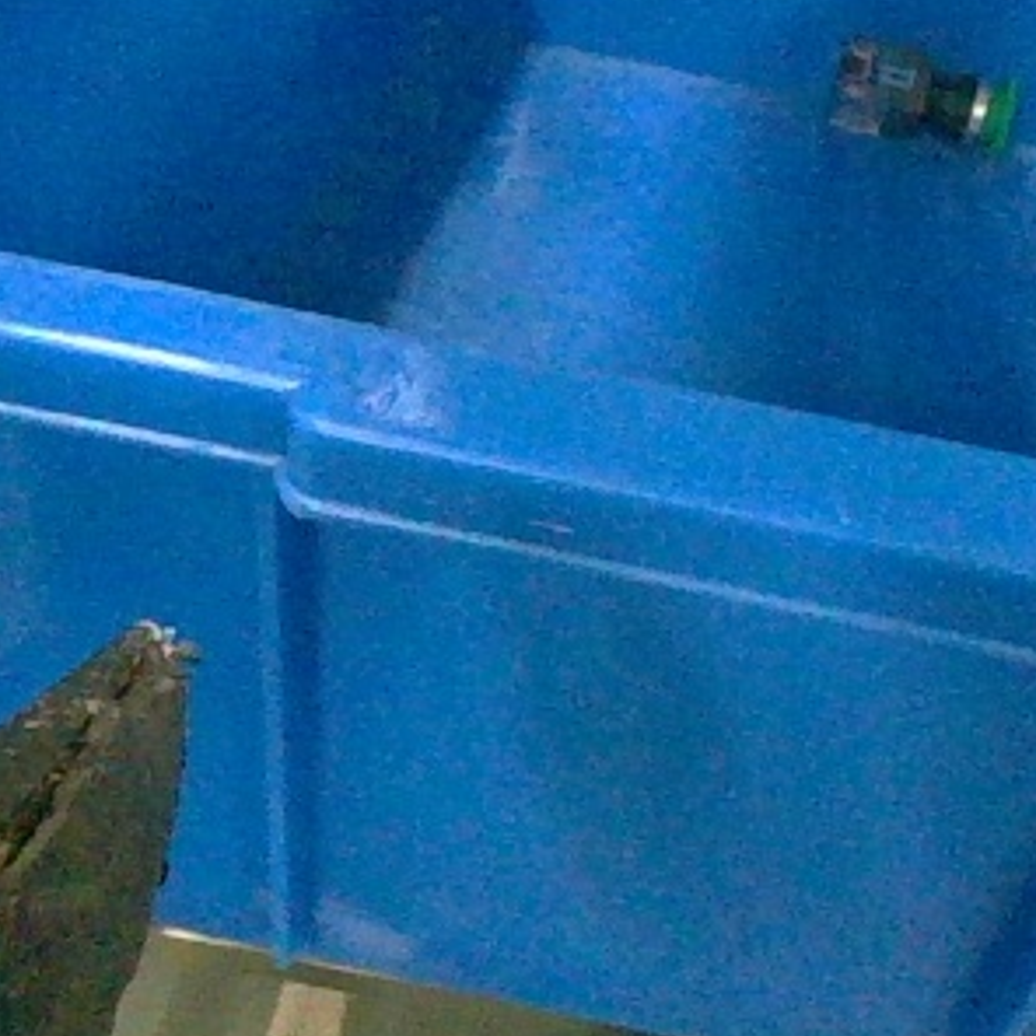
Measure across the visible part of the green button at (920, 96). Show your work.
True size ≈ 7.8 cm
Edges: (834, 82), (1014, 112)
Size in the image = √((1014 − 834)² + (112 − 82)²) = 182 px
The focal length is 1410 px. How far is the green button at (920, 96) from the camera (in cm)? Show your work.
Depth = focal length × true size / size in the image = 1410 × 7.8 / 182 = 60.4 cm
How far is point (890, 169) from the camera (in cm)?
60.9
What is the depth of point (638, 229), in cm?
54.6
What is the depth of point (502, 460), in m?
0.168
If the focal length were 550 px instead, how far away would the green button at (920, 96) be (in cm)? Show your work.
Depth = focal length × true size / size in the image = 550 × 7.8 / 182 = 23.6 cm
